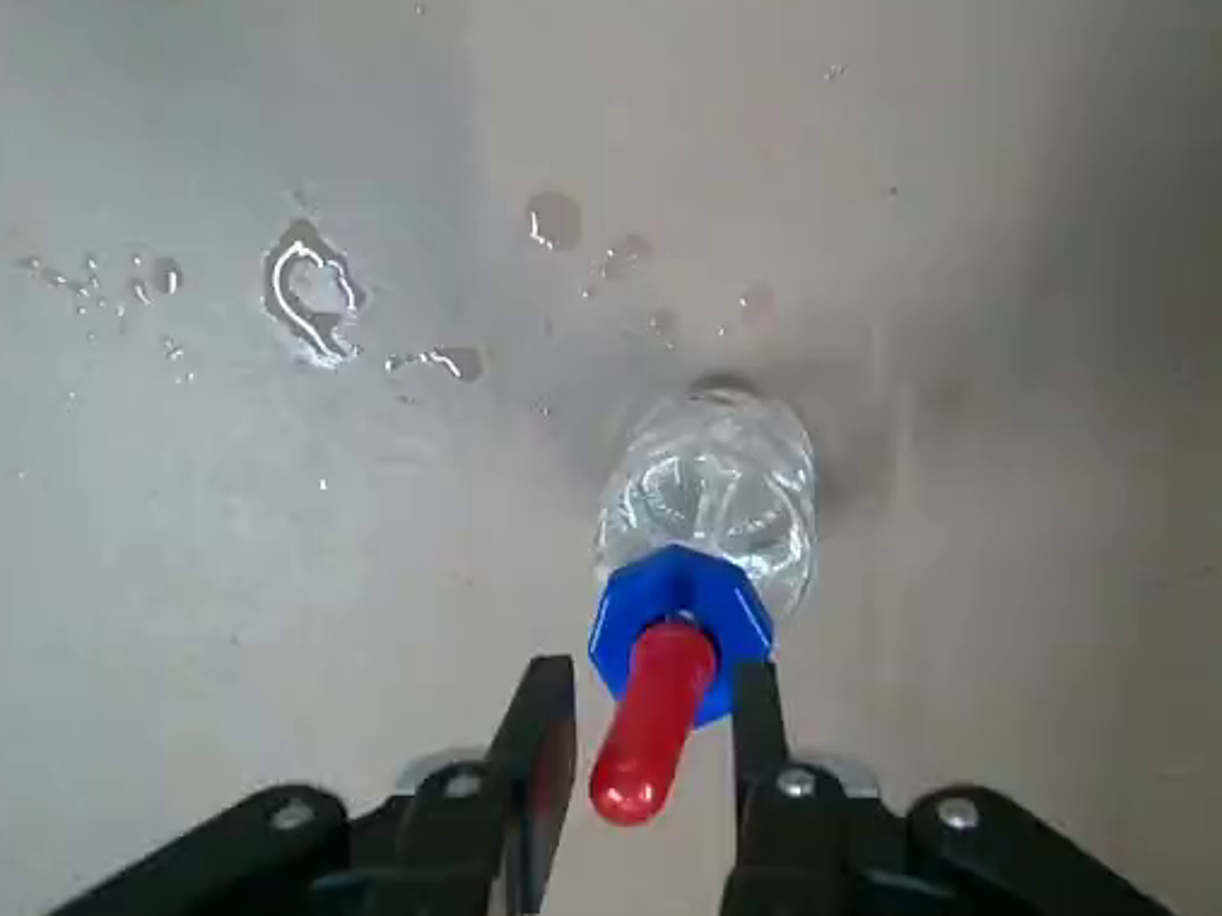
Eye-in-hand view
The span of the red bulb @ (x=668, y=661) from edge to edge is 0.012 metres.
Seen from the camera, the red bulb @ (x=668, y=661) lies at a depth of 0.166 metres.
